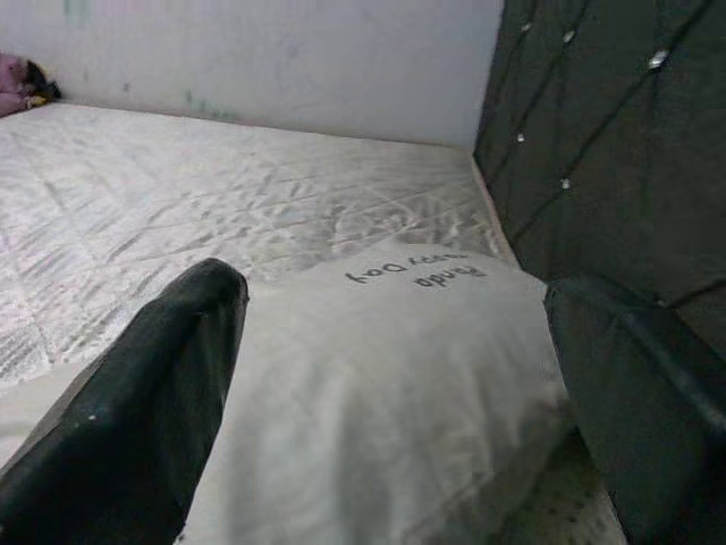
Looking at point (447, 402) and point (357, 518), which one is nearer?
point (357, 518)

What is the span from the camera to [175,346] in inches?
2.66

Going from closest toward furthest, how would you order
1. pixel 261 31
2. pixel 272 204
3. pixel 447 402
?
pixel 447 402, pixel 272 204, pixel 261 31

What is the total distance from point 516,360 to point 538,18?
71.2 centimetres

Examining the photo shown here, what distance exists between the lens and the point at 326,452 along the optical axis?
0.267 meters

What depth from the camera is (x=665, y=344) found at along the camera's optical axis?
69 millimetres

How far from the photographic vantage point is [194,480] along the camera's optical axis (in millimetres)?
76

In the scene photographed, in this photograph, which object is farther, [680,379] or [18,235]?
[18,235]

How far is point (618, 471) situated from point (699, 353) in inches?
1.00

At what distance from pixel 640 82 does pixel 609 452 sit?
496 millimetres

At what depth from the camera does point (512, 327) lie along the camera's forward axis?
38.0 cm

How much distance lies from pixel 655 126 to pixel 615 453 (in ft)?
1.469

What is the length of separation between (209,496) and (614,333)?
0.740 ft

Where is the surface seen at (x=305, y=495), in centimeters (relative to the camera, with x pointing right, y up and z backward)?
(-3.1, -12.1, -24.8)

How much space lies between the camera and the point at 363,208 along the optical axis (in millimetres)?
924

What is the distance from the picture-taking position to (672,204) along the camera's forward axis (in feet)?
1.281

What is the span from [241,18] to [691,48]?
110.8 cm

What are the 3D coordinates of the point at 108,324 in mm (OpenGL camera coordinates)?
(-316, -68, -572)

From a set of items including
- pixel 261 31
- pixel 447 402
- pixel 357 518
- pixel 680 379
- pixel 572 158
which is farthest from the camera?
pixel 261 31

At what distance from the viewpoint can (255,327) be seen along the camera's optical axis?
1.140ft

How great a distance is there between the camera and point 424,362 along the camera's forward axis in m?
0.330

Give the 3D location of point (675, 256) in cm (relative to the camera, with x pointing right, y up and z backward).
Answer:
(25.4, 1.1, -37.8)
